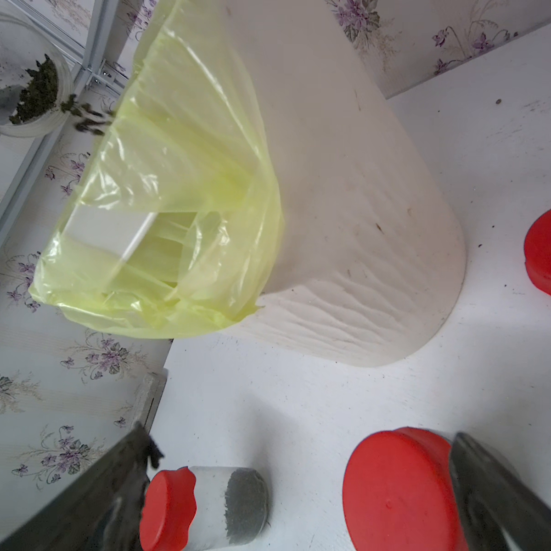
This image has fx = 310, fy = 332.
For the yellow bag at pixel [180, 171] to reach the jar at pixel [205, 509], which vertical direction in the image does it need to move?
=> Down
down or up in the image to bring the gripper closer to the red cap at pixel [171, 506]?
=> Down
To keep away from the yellow bag at pixel [180, 171], should the gripper head left or head right?
=> Right
Are the gripper's fingertips right or left of the red cap at pixel [171, 506] from this viewpoint?
=> Right
